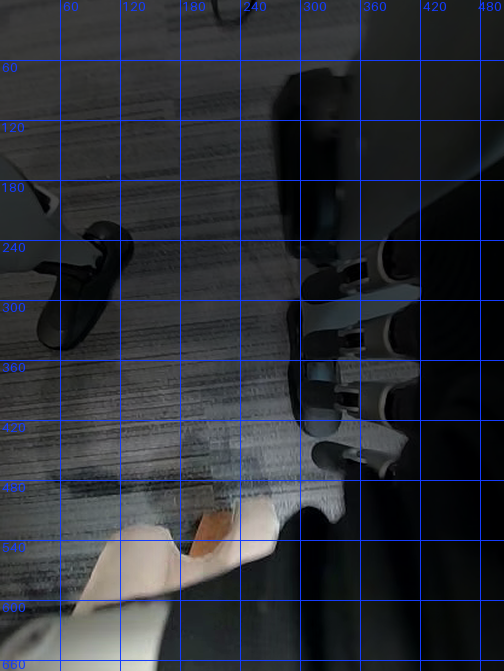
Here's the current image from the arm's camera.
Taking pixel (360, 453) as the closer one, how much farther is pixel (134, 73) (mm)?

459 mm

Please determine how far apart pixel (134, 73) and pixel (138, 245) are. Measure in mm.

274 mm

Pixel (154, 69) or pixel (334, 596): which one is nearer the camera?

pixel (334, 596)

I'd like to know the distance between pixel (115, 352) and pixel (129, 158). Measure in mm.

303 mm

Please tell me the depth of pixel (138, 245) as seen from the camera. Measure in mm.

572 mm

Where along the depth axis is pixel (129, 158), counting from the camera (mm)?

587 mm

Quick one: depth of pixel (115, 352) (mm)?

555 mm

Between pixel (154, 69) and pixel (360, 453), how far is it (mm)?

678 mm

